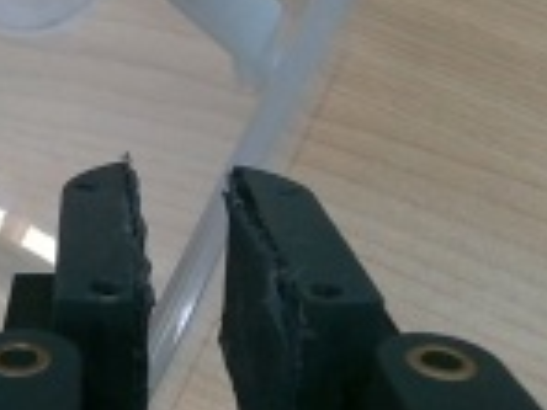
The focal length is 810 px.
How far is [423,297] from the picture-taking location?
0.711 ft

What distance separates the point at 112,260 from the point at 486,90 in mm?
178

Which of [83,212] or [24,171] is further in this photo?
[24,171]

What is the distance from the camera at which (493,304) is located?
0.217 meters

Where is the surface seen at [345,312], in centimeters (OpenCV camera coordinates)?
(0.6, 1.0, 7.9)

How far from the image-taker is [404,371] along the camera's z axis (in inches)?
2.92

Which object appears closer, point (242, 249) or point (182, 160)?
point (242, 249)

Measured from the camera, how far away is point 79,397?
2.60 inches

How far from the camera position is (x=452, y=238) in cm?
22.3

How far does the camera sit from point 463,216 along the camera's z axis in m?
0.226

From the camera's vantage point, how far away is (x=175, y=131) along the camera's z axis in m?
0.229

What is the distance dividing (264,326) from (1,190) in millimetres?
151

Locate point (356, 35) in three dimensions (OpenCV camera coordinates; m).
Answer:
(0.023, -0.050, 0.245)

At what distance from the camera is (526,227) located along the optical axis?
0.742 feet

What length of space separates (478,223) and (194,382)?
0.280 feet

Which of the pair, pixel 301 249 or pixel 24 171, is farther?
pixel 24 171

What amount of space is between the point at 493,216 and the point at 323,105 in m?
0.054
